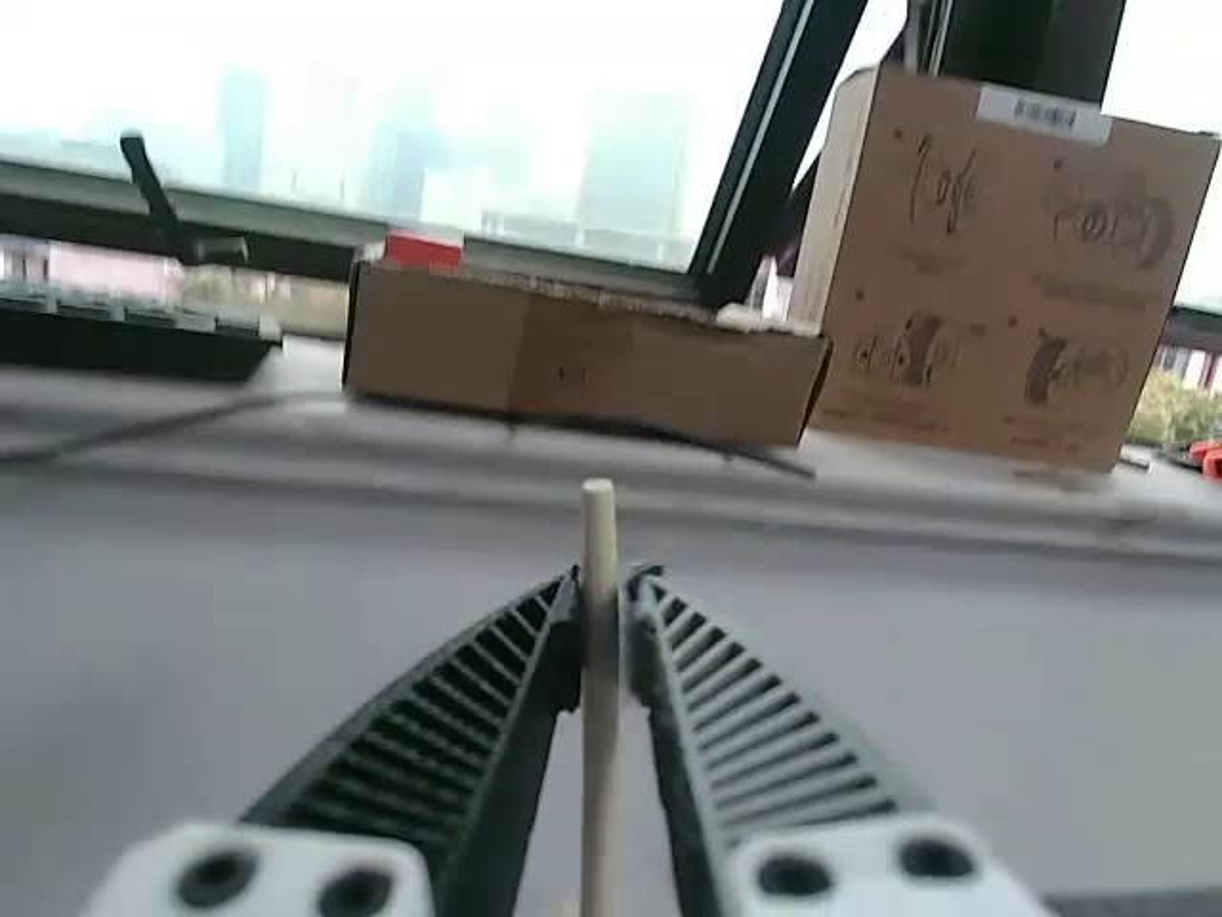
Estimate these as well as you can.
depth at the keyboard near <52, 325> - 0.291 m.
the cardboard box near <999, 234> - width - 0.192 m.
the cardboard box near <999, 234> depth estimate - 0.436 m.
